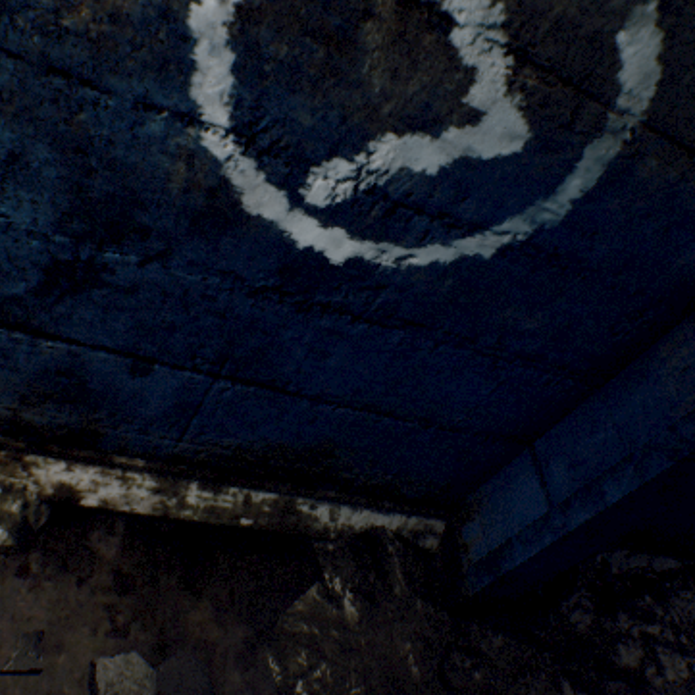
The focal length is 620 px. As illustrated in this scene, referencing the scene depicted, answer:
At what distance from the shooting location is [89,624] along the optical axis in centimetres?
166

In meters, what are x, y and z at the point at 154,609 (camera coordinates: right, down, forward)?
(-0.53, 0.72, 1.76)

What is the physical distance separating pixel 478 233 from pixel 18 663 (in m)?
1.46

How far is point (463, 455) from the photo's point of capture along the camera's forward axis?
198 cm

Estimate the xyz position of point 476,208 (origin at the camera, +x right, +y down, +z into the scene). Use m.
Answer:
(0.26, -0.29, 1.25)

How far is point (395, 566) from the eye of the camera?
2110 mm

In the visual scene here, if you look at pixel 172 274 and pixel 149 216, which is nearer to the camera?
pixel 149 216

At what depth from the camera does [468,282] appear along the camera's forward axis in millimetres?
1403

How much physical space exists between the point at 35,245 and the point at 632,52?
1165 millimetres

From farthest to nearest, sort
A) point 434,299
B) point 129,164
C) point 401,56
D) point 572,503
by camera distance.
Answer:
point 572,503, point 434,299, point 129,164, point 401,56

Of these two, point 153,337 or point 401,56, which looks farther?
point 153,337

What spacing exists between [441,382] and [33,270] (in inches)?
40.5

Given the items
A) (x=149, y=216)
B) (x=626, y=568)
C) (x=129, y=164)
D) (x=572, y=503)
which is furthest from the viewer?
(x=626, y=568)

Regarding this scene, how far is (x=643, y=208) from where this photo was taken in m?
1.29

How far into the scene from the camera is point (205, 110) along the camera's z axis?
1.03 metres

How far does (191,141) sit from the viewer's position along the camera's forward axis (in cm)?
107

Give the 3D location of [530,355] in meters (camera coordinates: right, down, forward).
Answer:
(0.48, 0.01, 1.63)

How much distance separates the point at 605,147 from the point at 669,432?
29.2 inches

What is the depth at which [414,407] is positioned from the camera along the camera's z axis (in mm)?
1758

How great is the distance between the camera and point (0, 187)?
1103 millimetres

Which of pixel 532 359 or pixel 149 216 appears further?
pixel 532 359

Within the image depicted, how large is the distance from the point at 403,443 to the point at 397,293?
0.64 metres

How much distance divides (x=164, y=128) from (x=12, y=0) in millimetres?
282
